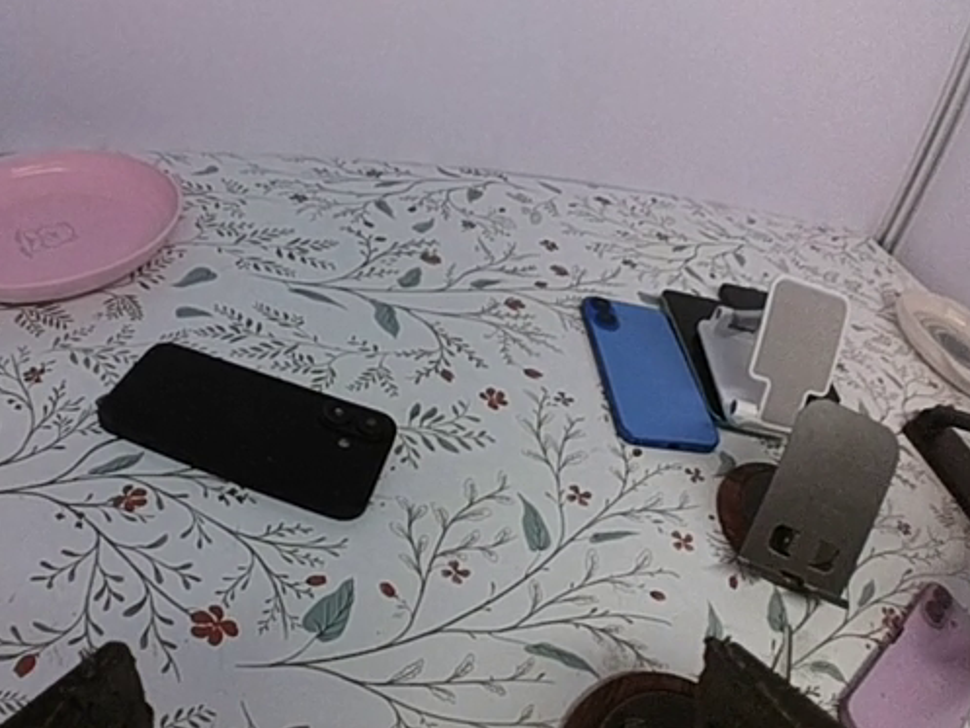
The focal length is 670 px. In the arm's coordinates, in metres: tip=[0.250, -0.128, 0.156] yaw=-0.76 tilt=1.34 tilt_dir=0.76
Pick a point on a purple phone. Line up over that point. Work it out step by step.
Purple phone: pixel (914, 693)
Where the gripper would land: below the image
Error right in the image ≈ 0.304 m
Error up in the image ≈ 0.045 m
Image right, in the arm's axes = (cos(yaw), sin(yaw)) = (cos(-0.76), sin(-0.76)) = (0.725, -0.689)
Image up, in the arm's axes = (-sin(yaw), cos(yaw)) = (0.689, 0.725)
Move = error right × image right + error up × image up = 0.304 × (0.725, -0.689) + 0.045 × (0.689, 0.725) = (0.251, -0.177) m
New position = tip + move = (0.250, -0.128) + (0.251, -0.177) = (0.501, -0.305) m
Length of the move = √(0.251² + (-0.177)²) = 0.307 m
Lined up before the move (within 0.02 m)? 0.307 ≥ 0.02, so no
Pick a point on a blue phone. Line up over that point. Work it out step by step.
Blue phone: pixel (656, 404)
Where the gripper would land: below the image
Error right in the image ≈ 0.182 m
Error up in the image ≈ 0.251 m
Image right, in the arm's axes = (cos(yaw), sin(yaw)) = (cos(-0.76), sin(-0.76)) = (0.725, -0.689)
Image up, in the arm's axes = (-sin(yaw), cos(yaw)) = (0.689, 0.725)
Move = error right × image right + error up × image up = 0.182 × (0.725, -0.689) + 0.251 × (0.689, 0.725) = (0.305, 0.057) m
New position = tip + move = (0.250, -0.128) + (0.305, 0.057) = (0.555, -0.071) m
Length of the move = √(0.305² + 0.057²) = 0.310 m
Lined up before the move (within 0.02 m)? 0.310 ≥ 0.02, so no
